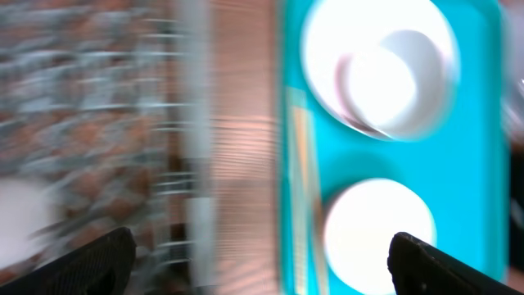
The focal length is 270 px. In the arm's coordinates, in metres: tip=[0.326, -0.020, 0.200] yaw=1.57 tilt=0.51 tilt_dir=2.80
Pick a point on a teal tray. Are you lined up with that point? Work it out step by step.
Teal tray: at (450, 166)
Spot straight below the gripper: (227, 182)
Gap right in the picture ≈ 0.295 m
Gap up in the picture ≈ 0.018 m
Picture right, in the arm's axes = (cos(yaw), sin(yaw)) = (cos(1.57), sin(1.57)) = (0.001, 1.000)
Picture up, in the arm's axes = (-sin(yaw), cos(yaw)) = (-1.000, 0.001)
Move = gap right · picture right + gap up · picture up = 0.295 · (0.001, 1.000) + 0.018 · (-1.000, 0.001) = (-0.018, 0.295) m
New position = tip + move = (0.326, -0.020) + (-0.018, 0.295) = (0.308, 0.275) m
Distance to move = √((-0.018)² + 0.295²) = 0.296 m
Lined up (within 0.02 m)? 0.296 ≥ 0.02, so no
